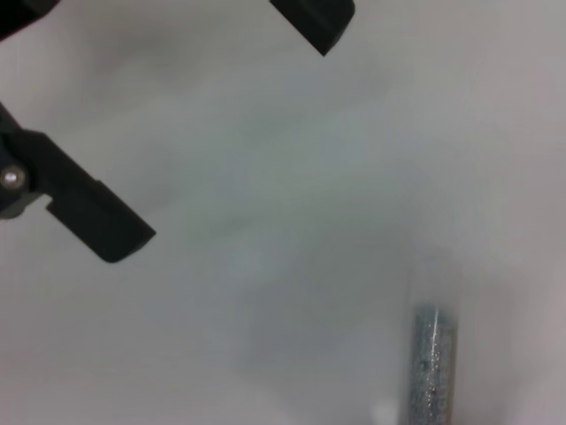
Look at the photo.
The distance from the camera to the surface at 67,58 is 0.198 m.
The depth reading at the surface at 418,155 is 0.187 m.
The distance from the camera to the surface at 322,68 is 0.192 m.
